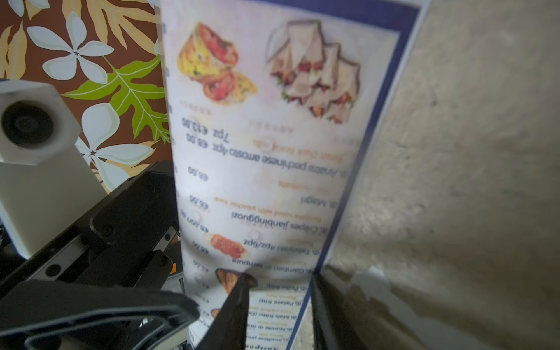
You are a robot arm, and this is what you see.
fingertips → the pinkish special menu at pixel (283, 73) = 8.7 cm.
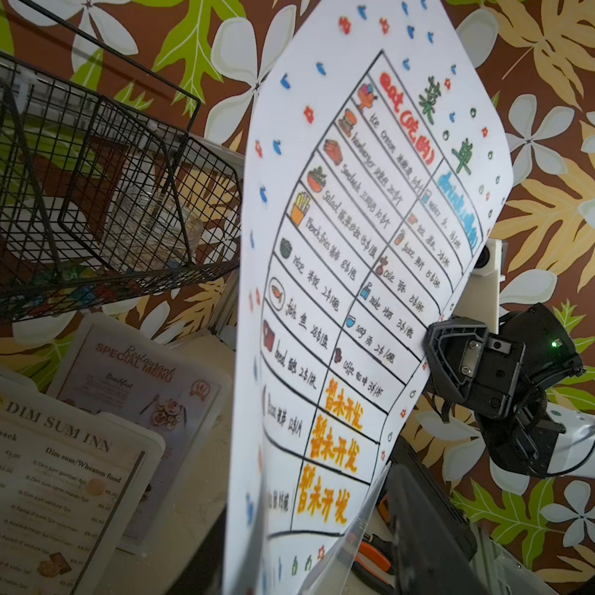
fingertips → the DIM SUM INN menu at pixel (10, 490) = 30.9 cm.
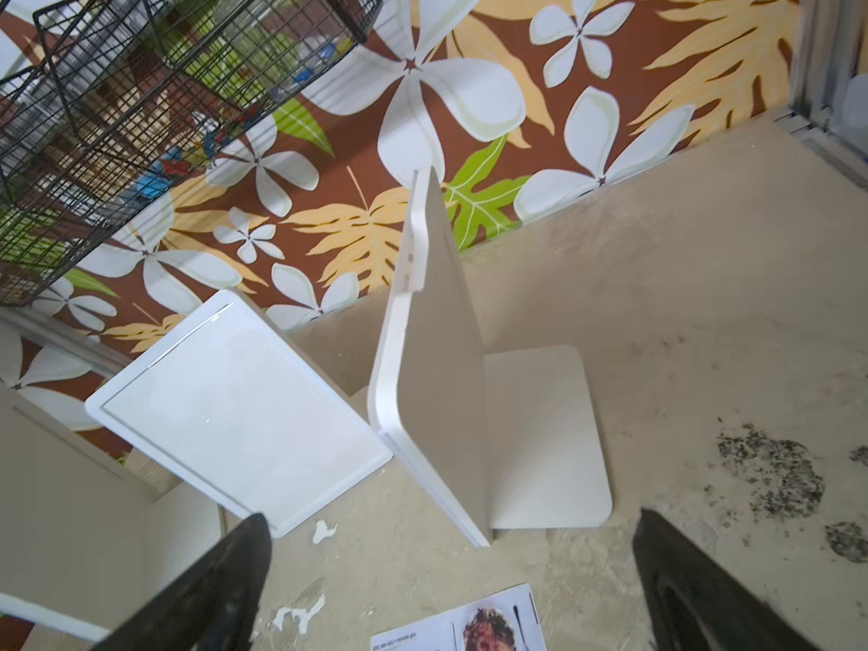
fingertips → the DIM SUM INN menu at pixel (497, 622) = 22.6 cm.
